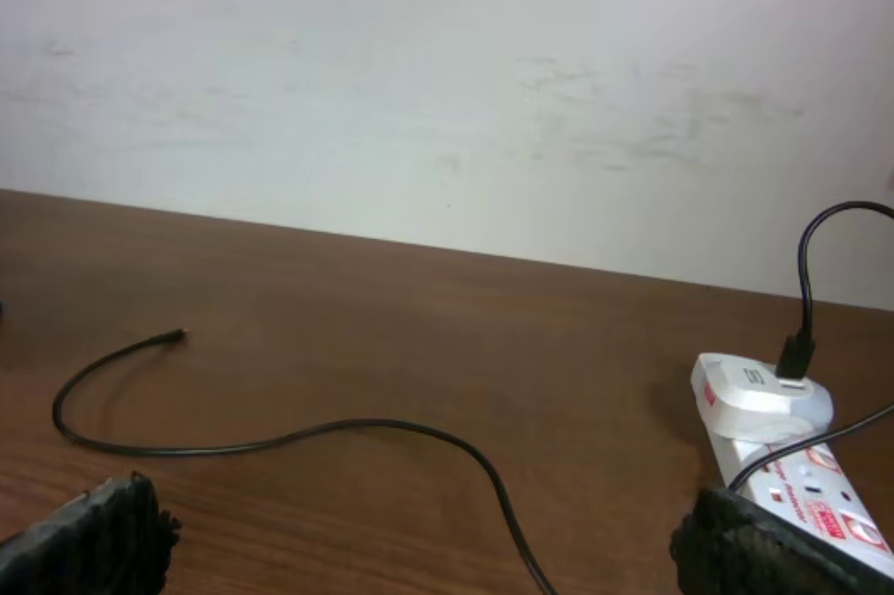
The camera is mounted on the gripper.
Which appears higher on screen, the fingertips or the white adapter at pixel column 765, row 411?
the white adapter at pixel column 765, row 411

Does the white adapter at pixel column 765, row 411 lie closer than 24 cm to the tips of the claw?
no

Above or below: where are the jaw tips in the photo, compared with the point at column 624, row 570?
above

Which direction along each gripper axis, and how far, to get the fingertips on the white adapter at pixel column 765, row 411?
19.8 cm right, then 12.2 cm down, then 20.0 cm forward

